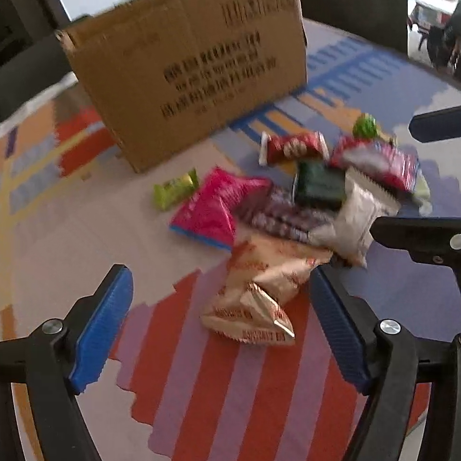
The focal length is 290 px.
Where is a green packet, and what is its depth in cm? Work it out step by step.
Position in the image: (167, 194)
Edge pixels: (154, 200), (198, 181)
Apparent size = sqrt((198 - 154)^2 + (200 - 181)^2) = 48 px
Real size: about 4.5 cm
Distance = focal length * real size / apparent size = 290 * 4.5 / 48 = 27.2 cm
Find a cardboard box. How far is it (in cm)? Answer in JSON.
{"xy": [193, 54], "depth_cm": 23.5}
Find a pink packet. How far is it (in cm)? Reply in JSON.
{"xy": [204, 218], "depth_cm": 22.1}
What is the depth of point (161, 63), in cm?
22.7
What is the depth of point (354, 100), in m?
0.30
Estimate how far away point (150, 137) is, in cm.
27.2
